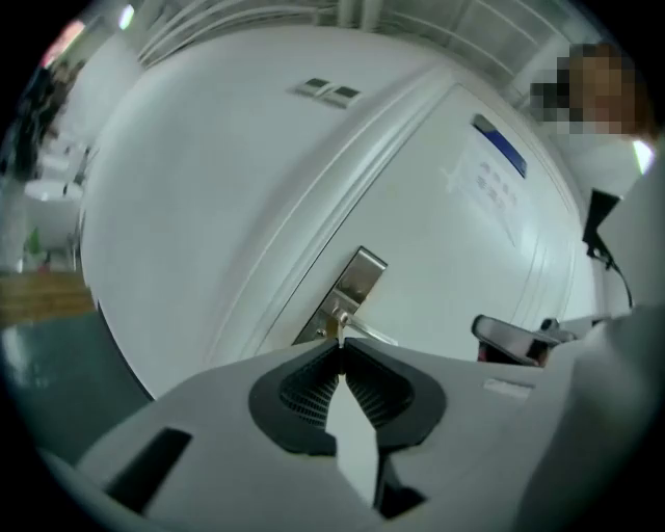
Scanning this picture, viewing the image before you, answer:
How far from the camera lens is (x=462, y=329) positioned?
1.057 ft

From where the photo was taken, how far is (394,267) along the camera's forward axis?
0.329 metres

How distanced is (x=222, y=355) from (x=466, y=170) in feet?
2.712

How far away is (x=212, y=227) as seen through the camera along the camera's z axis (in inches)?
13.16

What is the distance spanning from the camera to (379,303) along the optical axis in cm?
32.9

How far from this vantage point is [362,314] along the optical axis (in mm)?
330

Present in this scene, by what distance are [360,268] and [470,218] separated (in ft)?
1.054

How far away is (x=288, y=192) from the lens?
323mm

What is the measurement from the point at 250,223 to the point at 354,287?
273 mm

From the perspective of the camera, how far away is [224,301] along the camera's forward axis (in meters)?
0.325

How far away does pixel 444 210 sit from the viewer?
1.066 feet

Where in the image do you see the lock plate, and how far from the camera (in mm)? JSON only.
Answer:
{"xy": [352, 290], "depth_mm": 319}

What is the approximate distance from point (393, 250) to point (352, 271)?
3.98 inches

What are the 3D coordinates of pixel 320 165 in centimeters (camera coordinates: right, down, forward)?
(-3.3, -22.6, 32.0)

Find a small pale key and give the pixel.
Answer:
(340, 329)

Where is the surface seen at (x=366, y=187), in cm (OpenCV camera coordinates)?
(7.0, -17.5, 32.8)
